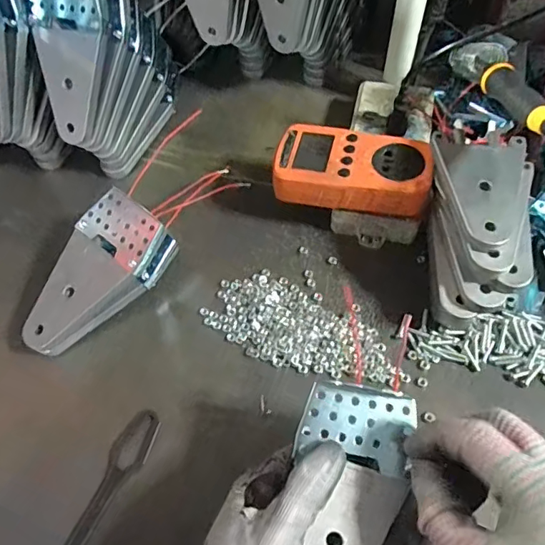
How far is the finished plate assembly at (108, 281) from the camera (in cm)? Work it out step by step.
Opposite edges: (147, 209), (40, 354)
Physical span ≈ 14.2 cm
Span in pixels = √((147 - 40)² + (354 - 209)²) = 180 px
Focal length ≈ 500 px
Depth = focal length · physical span / span in pixels = 500 · 14.2 / 180 = 39.4 cm
